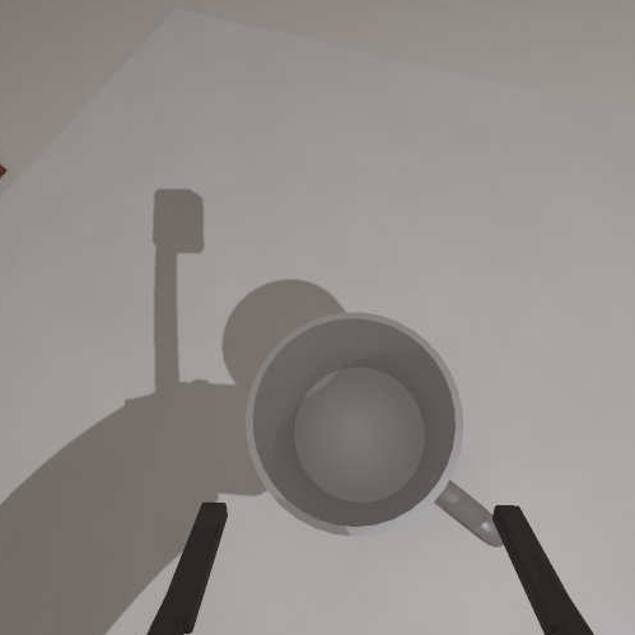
> What's the depth to the point at (336, 481)? [inches] Answer in JSON.
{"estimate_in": 8.8}
> Need depth of the point at (437, 32) from the camera. [inches] Answer in JSON.
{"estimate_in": 50.2}
> What margin of depth does the point at (241, 255) have over the mug at (360, 428)? [inches] Answer in JSON.
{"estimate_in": 2.5}
> in the picture how much farther away the point at (540, 68) is than the point at (253, 299)
[inches] Answer in JSON.
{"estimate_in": 34.5}
> Where along the depth axis is the point at (485, 395), counting from the camera? [inches] Answer in JSON.
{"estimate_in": 9.2}
> From the mug at (360, 428), how far is the point at (540, 68)? [inches] Answer in JSON.
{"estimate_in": 56.1}
> What's the camera's distance to the point at (535, 96)? [inches] Answer in JSON.
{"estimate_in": 12.4}
